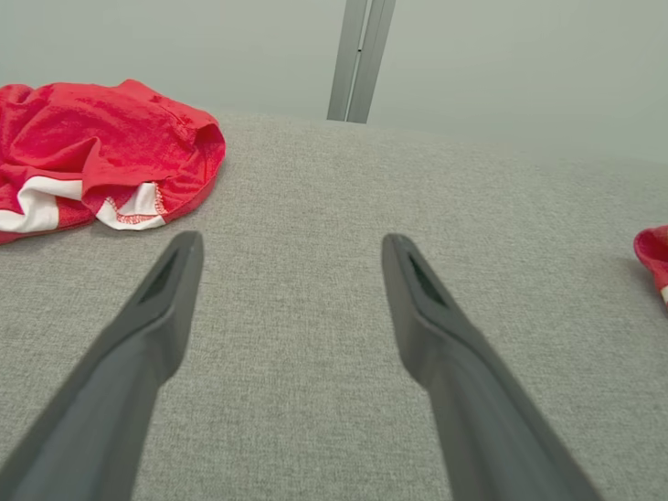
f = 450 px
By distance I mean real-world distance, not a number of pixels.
The distance of pixel (x=548, y=368) from pixel (x=223, y=489) is about 17.5 cm.
Weighing pixel (x=487, y=442) against pixel (x=654, y=384) for camera distance, the nearer is pixel (x=487, y=442).
In camera coordinates, pixel (x=548, y=368) has a depth of 25.0 cm.
Of the two, pixel (x=563, y=393) and pixel (x=319, y=420), the one nearest the camera is pixel (x=319, y=420).
